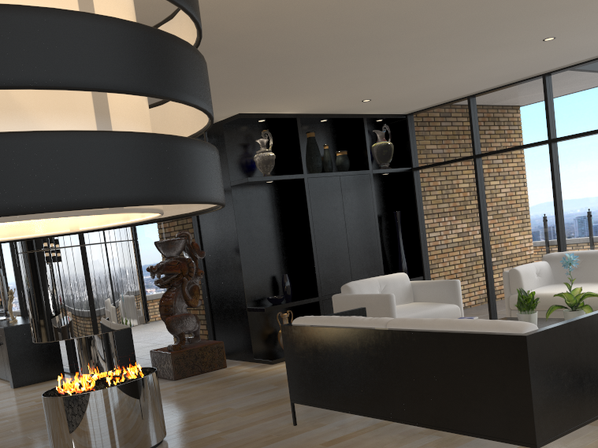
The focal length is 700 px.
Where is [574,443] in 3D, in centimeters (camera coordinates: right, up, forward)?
(157, -125, 388)

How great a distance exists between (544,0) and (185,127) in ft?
15.1

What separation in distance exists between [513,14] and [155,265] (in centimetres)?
436

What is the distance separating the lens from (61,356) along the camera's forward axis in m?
8.40

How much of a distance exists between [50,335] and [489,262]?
5.56 metres

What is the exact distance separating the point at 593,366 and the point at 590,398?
0.17 meters

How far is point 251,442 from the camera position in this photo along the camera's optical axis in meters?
4.65

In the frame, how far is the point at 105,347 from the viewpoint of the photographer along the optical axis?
471cm

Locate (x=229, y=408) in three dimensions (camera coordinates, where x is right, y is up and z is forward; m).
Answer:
(-0.59, -1.55, 5.74)

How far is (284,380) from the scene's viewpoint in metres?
6.60

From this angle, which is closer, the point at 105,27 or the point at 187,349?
the point at 105,27

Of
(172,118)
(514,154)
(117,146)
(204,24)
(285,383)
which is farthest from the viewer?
(514,154)

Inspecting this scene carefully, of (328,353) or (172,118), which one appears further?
(328,353)

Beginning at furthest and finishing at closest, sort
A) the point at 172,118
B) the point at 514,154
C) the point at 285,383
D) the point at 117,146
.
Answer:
the point at 514,154 → the point at 285,383 → the point at 172,118 → the point at 117,146

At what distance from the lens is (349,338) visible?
440cm

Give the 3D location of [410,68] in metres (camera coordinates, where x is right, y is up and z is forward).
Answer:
(1.01, 1.39, 6.49)

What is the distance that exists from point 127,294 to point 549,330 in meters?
2.74

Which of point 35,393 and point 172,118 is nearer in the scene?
point 172,118

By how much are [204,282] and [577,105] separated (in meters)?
4.58

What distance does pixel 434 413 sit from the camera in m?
3.88

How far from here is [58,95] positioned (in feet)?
2.13

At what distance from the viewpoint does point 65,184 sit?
568 mm

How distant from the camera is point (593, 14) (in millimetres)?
5483
